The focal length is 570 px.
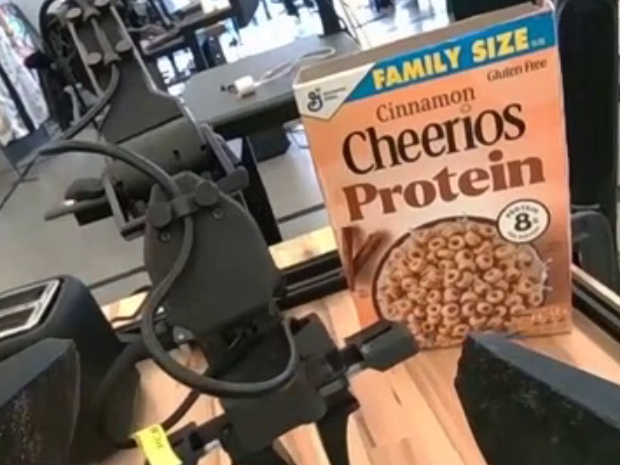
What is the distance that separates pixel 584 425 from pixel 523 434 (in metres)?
0.014

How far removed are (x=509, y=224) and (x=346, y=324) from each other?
23.0 centimetres

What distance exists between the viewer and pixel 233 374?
1.020ft

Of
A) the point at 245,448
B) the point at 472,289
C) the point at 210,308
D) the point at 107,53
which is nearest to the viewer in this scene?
the point at 210,308

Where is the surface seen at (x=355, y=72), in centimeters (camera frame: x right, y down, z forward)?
(3.5, -12.9, 47.5)

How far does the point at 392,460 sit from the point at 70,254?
3012 millimetres

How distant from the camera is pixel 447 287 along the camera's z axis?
57.3cm

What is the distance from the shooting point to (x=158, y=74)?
393mm

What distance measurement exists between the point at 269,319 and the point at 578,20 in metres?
1.424

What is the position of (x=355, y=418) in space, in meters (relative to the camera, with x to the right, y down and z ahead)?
(0.042, 0.180, 0.554)

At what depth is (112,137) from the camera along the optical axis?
0.350 m

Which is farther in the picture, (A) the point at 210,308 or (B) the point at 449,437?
(B) the point at 449,437

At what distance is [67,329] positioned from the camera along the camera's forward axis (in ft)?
1.731

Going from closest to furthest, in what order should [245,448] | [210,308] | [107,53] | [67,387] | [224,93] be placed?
[67,387] < [210,308] < [245,448] < [107,53] < [224,93]

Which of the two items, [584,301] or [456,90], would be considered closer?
[456,90]

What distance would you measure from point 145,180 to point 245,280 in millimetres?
105

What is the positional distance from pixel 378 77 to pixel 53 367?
43.0cm

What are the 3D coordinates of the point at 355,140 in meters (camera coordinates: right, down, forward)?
(0.037, -0.079, 0.505)

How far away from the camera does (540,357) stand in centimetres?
10.0

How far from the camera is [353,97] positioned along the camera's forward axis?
1.591 ft

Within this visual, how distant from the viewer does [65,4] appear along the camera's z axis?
15.86 inches

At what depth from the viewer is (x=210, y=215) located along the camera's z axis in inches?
10.57
